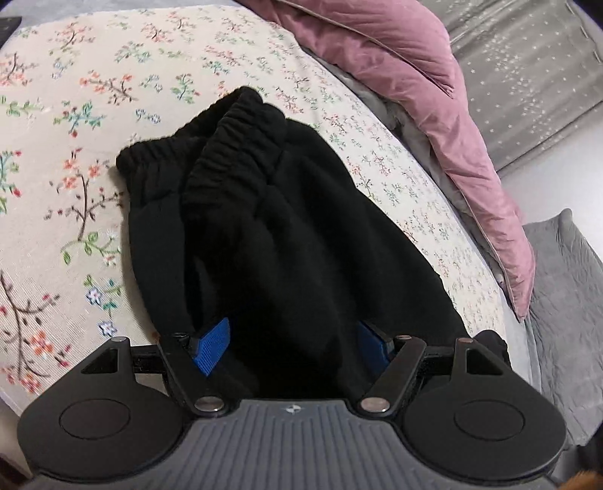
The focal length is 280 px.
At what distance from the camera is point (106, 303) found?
0.412ft

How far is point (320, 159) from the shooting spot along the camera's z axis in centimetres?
19.7

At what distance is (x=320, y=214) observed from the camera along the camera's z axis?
18.3 cm

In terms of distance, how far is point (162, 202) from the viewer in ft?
0.492

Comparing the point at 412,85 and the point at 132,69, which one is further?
the point at 412,85

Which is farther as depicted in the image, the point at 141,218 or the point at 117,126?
the point at 117,126

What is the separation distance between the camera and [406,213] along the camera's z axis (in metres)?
0.444

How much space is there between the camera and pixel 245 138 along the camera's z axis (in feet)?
0.538

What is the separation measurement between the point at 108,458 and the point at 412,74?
0.804 m

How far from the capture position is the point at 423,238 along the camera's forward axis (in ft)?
1.470

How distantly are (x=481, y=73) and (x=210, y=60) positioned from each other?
7.952 ft

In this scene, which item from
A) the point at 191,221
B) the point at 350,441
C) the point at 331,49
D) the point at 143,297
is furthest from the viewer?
the point at 331,49

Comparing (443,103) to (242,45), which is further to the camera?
(443,103)

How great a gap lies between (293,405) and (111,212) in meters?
0.156

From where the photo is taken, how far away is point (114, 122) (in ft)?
0.547

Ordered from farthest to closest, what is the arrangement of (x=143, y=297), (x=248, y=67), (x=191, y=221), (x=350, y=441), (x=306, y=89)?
1. (x=306, y=89)
2. (x=248, y=67)
3. (x=191, y=221)
4. (x=143, y=297)
5. (x=350, y=441)

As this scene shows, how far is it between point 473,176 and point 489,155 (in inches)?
74.44

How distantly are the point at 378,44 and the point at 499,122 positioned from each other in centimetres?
207.8

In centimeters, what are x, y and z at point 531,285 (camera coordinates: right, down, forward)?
(107.8, 11.6, 92.9)

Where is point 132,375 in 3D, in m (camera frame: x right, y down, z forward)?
(-0.046, 0.033, 0.067)

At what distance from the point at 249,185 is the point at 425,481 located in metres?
0.159

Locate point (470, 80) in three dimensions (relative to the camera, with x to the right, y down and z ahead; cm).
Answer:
(146.0, -147.5, 160.5)

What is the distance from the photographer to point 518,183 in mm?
1885
